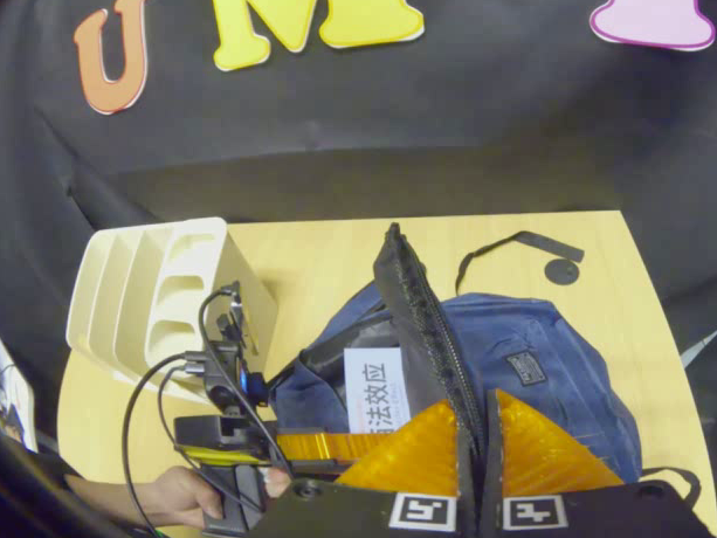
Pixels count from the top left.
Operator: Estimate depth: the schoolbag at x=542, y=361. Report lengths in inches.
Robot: 15.4 in.
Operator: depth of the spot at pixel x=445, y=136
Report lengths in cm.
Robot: 51.9 cm.
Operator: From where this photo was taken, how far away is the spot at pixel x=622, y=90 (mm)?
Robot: 365 mm.
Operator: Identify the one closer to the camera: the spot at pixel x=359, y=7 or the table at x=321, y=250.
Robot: The spot at pixel x=359, y=7.
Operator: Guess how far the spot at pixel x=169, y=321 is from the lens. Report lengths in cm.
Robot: 46.1 cm.
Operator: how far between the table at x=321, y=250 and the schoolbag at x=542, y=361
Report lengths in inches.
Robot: 17.5 in.
